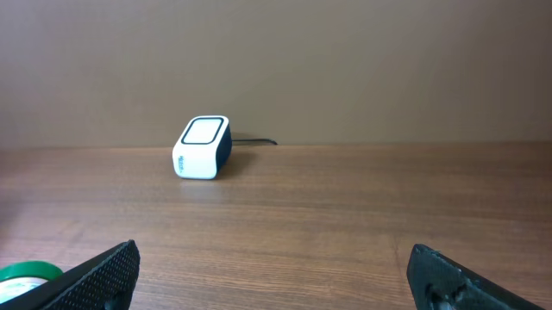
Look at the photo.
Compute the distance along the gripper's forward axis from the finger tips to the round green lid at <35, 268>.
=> 12.5 cm
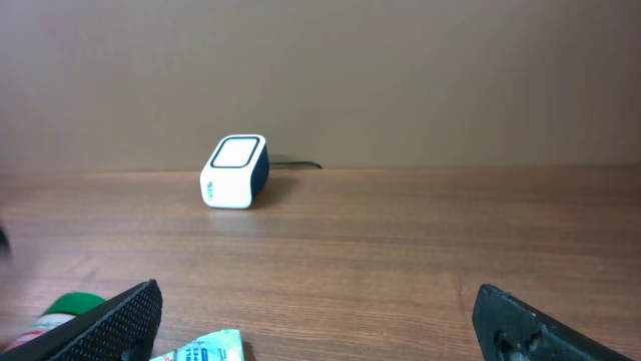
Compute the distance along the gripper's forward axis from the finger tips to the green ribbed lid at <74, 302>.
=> 13.8 cm
